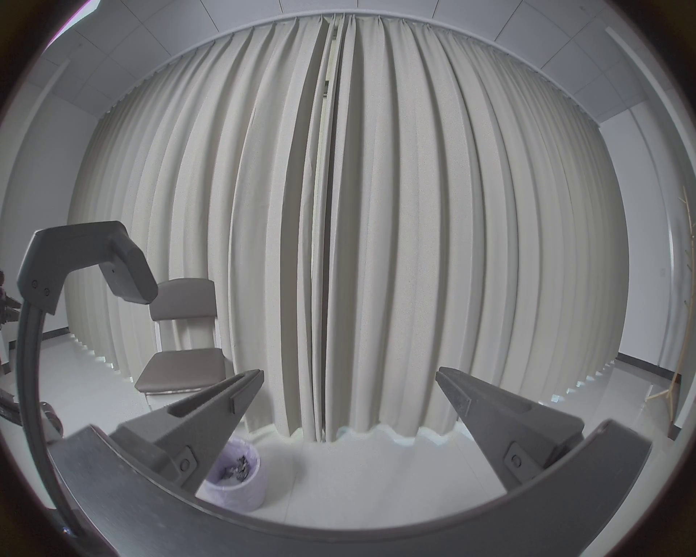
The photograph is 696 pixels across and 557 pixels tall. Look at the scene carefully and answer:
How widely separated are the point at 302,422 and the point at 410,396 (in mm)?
514

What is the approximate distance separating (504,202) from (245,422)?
1.64 metres

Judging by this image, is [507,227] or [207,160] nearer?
[507,227]

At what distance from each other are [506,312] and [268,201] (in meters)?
1.21

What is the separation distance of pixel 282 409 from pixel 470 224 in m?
1.17

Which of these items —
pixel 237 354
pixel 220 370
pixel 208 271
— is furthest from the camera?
pixel 208 271

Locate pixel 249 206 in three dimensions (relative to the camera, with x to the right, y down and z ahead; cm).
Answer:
(-42.0, -30.9, 72.4)

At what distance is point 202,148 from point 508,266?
1.67m

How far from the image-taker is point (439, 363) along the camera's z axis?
0.74m

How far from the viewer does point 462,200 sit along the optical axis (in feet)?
2.23

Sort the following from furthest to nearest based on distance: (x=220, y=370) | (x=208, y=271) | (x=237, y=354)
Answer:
(x=208, y=271)
(x=237, y=354)
(x=220, y=370)

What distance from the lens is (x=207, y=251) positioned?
87.6 cm

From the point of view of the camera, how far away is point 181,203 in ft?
2.51

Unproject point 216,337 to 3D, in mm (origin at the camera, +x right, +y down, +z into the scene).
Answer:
(-728, 327, 892)

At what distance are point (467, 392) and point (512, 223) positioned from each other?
3.141 ft

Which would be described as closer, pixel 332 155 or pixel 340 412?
pixel 332 155

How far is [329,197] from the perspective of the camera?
2.325 feet

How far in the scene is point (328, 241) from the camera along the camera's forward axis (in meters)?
0.72

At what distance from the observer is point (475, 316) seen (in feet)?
2.35

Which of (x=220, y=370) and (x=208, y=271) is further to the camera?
(x=208, y=271)

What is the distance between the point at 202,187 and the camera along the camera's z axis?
31.19 inches

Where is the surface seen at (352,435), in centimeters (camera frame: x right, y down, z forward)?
(2.9, 83.3, 81.8)

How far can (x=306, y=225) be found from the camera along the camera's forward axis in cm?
67.7
